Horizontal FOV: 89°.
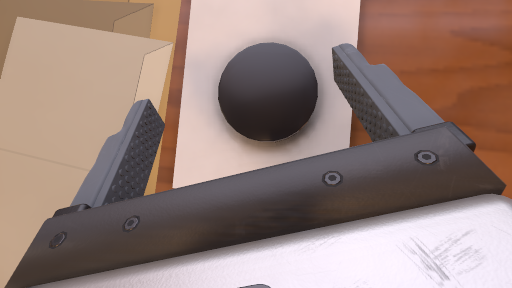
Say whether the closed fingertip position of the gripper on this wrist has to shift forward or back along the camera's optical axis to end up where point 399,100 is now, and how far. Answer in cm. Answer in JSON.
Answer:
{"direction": "back", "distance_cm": 5.7}

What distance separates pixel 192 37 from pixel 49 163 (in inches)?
7.29

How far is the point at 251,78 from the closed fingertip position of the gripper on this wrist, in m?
0.076

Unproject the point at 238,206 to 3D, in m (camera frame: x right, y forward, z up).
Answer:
(-0.004, 0.061, -0.015)

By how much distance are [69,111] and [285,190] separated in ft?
0.901

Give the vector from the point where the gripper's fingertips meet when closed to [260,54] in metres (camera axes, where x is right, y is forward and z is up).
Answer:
(0.012, 0.072, 0.044)

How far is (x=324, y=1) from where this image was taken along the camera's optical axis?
0.228 metres

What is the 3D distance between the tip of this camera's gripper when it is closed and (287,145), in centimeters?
9.0

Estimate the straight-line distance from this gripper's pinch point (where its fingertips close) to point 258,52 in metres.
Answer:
0.086

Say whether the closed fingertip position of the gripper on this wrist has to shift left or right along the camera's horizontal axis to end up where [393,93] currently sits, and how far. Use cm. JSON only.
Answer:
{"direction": "right", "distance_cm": 5.8}

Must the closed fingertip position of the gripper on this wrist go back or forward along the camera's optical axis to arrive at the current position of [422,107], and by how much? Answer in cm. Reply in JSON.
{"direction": "back", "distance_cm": 6.2}

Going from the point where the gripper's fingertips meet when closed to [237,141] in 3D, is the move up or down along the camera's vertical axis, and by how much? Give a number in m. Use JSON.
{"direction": "down", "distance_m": 0.029}

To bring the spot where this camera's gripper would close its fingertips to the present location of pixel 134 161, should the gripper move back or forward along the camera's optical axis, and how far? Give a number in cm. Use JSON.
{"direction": "back", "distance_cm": 2.9}

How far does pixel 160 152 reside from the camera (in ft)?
0.802

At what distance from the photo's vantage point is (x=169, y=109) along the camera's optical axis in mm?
246

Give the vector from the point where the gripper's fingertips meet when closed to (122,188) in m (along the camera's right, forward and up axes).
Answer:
(-0.046, -0.042, -0.049)

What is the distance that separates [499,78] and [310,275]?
0.261 m

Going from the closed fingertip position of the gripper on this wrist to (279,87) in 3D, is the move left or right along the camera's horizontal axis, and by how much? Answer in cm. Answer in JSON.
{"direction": "right", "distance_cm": 2.7}

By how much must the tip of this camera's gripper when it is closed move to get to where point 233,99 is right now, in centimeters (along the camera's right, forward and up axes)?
(-1.1, 7.3, 0.6)

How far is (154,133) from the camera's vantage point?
143mm
